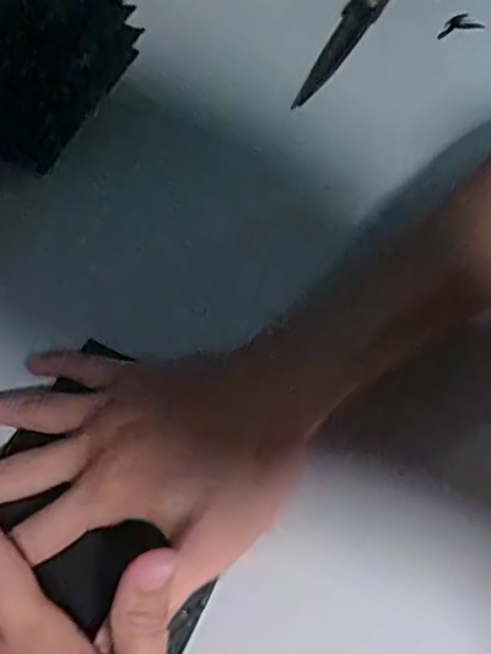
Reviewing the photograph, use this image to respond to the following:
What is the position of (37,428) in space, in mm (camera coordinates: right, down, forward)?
(-102, 50, 360)

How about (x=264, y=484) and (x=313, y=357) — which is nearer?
(x=264, y=484)

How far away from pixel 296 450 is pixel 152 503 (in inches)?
2.58

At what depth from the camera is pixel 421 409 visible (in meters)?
0.346

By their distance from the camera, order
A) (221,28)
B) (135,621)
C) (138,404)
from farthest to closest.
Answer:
1. (221,28)
2. (138,404)
3. (135,621)

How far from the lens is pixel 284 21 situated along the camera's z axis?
0.602 m

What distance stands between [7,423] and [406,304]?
0.210 m

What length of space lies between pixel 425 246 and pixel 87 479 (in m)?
0.201

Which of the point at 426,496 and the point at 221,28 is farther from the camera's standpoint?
the point at 221,28

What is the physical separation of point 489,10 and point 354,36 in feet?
0.380

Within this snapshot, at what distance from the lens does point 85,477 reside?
13.01 inches

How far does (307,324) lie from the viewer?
37.3cm

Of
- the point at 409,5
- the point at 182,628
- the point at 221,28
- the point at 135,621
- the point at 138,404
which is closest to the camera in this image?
the point at 135,621

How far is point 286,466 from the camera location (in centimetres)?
31.2

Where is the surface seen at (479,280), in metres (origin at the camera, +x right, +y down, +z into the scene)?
(0.117, -0.023, 0.347)

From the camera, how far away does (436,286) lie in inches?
13.89

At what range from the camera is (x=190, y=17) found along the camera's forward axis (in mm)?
625

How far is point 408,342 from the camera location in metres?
0.355

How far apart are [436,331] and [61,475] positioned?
19.3 cm

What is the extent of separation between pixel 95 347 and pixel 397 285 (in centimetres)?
16.8

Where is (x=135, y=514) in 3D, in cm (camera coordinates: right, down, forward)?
(-4.7, 8.0, 31.0)

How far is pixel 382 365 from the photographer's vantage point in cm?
35.2

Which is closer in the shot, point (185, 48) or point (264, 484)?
point (264, 484)
